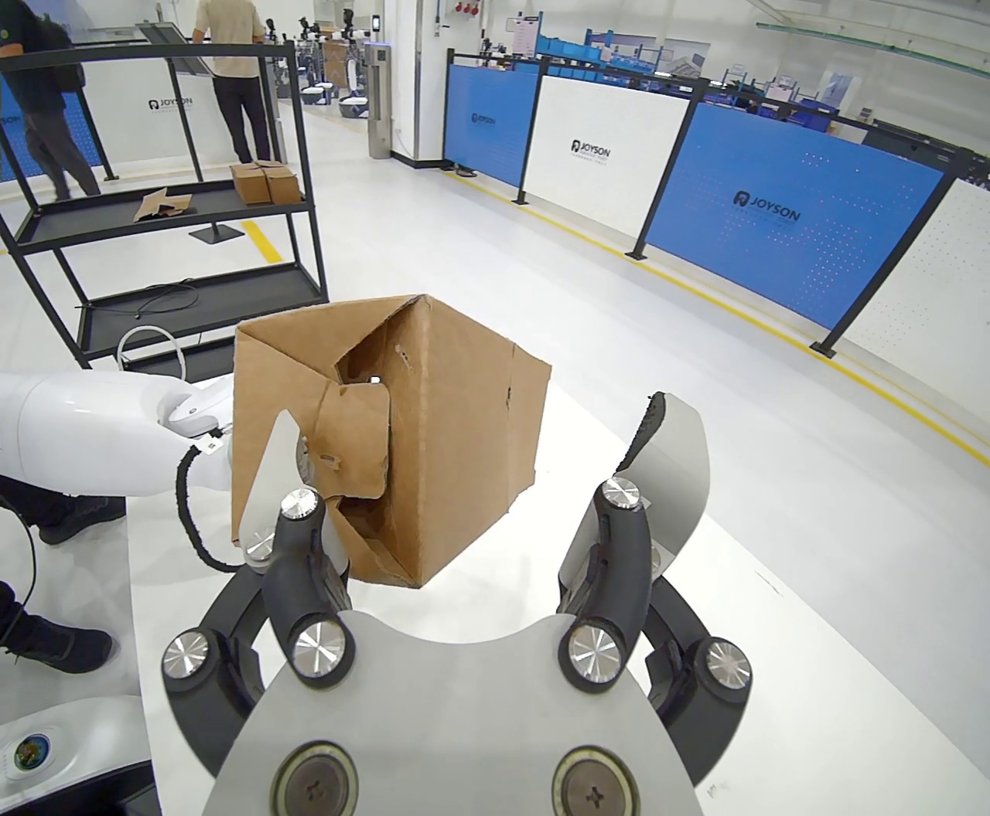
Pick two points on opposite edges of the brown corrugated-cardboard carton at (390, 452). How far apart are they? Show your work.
Actual size ≈ 10.0 cm
Edges: (387, 583), (394, 298)
Size in the image = √((394 − 387)² + (583 − 298)²) = 285 px
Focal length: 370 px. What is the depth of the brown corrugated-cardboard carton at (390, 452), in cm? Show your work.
Distance = focal length × actual size ÷ size in the image = 370 × 10.0 ÷ 285 = 13.0 cm
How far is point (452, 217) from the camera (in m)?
3.00
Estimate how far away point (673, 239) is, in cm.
255.4
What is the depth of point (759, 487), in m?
1.29
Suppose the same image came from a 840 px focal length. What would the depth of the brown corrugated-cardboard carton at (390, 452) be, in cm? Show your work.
Distance = focal length × actual size ÷ size in the image = 840 × 10.0 ÷ 285 = 29.5 cm
